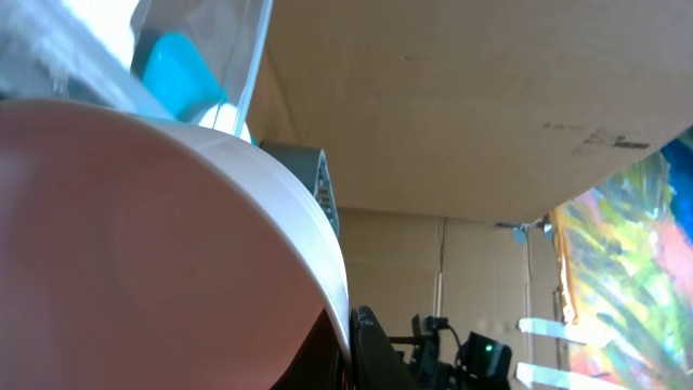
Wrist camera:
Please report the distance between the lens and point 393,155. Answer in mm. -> About 857 millimetres.
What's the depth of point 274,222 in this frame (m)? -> About 0.069 metres.
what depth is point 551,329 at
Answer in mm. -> About 1106 millimetres.
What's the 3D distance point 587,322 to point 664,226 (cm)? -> About 45.4 centimetres.
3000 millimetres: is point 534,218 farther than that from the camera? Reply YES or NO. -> NO.
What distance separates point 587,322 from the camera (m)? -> About 1.110 metres.
